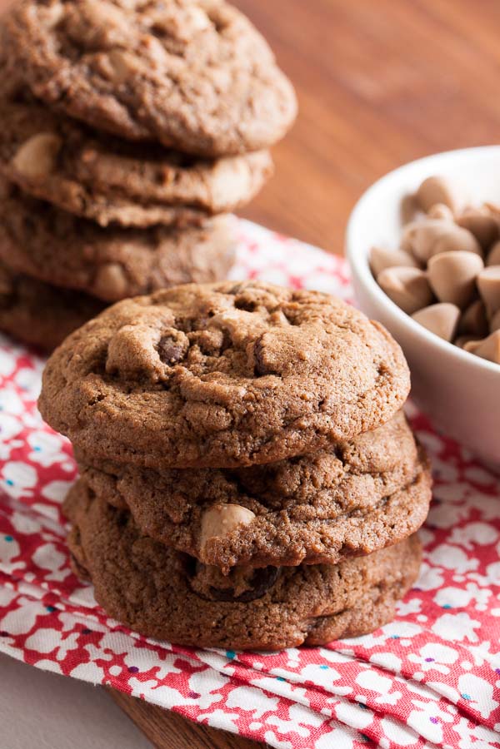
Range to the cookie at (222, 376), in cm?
approximately 30 centimetres
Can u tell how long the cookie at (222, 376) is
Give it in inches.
approximately 3 inches
